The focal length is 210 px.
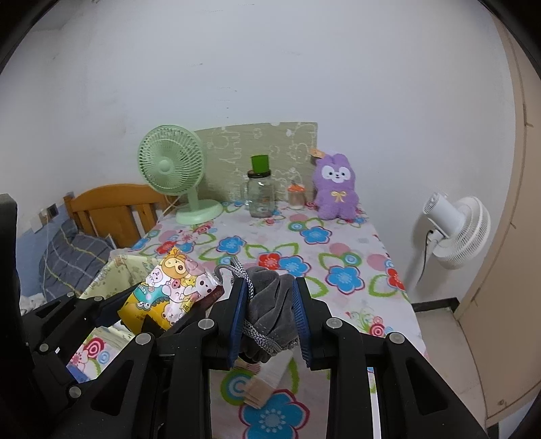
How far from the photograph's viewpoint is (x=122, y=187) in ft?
2.532

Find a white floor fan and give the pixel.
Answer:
(453, 230)

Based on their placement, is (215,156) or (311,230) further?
(215,156)

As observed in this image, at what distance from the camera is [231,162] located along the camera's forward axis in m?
0.709

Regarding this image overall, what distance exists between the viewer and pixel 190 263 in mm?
142

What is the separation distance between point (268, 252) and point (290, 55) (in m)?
0.619

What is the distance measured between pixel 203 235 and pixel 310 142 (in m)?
0.452

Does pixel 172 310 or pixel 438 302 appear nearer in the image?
pixel 172 310

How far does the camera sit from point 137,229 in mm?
910

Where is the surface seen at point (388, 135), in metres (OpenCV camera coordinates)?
(0.412, -0.330, 0.578)

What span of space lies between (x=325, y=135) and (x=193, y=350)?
698 millimetres

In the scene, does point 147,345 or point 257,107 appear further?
point 257,107

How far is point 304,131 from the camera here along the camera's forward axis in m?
0.624

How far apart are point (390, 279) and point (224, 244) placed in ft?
1.317

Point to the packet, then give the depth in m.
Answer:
(169, 290), 0.128 m

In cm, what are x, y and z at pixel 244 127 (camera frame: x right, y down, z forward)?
(-8.2, -35.2, 64.2)

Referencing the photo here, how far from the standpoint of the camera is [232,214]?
679mm

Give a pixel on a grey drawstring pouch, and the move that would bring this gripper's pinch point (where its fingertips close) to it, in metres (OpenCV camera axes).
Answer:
(271, 301), offset (0.000, 0.003, -0.015)

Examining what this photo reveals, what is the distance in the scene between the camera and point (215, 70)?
1.762 feet

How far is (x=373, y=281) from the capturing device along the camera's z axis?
0.370 m
